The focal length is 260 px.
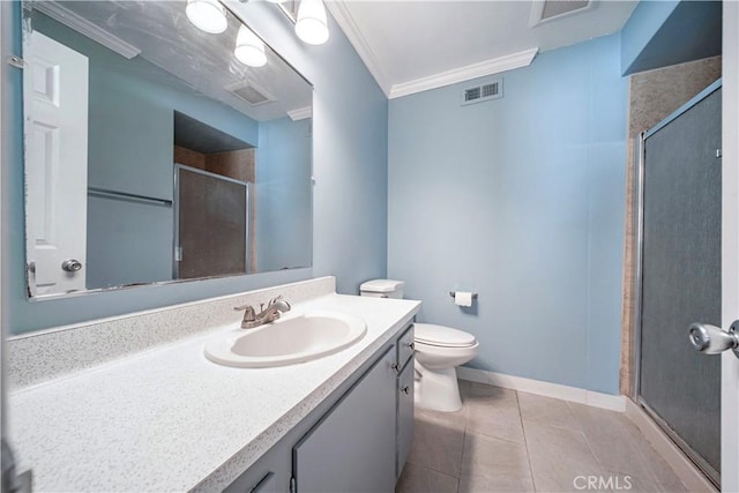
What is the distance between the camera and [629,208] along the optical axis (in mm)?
1599

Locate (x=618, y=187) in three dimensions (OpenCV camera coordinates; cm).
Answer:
(154, -36, 162)

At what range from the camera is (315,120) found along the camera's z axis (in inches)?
54.0

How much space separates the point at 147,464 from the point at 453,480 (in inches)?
51.1

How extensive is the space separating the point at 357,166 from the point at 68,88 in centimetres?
135

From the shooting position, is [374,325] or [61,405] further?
[374,325]

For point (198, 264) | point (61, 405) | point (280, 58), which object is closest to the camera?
point (61, 405)

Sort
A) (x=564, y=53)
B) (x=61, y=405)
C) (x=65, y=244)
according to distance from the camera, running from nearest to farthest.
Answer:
(x=61, y=405) < (x=65, y=244) < (x=564, y=53)

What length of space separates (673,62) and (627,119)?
0.33 meters

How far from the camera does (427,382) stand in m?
1.66

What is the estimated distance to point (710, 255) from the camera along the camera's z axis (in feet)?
3.57

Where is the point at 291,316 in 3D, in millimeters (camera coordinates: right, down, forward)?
(-293, 265, 989)

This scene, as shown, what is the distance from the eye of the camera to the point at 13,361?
1.57ft

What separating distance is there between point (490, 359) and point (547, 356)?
1.20 feet

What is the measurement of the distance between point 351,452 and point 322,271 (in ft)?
2.93

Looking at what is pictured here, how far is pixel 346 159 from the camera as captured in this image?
1.66 metres

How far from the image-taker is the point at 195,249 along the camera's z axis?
856 mm

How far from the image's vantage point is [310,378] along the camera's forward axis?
1.77 ft

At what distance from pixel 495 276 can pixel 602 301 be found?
0.62 m

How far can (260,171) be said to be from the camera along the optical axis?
1.10 meters

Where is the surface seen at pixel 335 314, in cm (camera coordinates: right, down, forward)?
(-13, 26, 99)

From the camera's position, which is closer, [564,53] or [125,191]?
[125,191]

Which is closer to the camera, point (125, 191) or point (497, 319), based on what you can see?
point (125, 191)
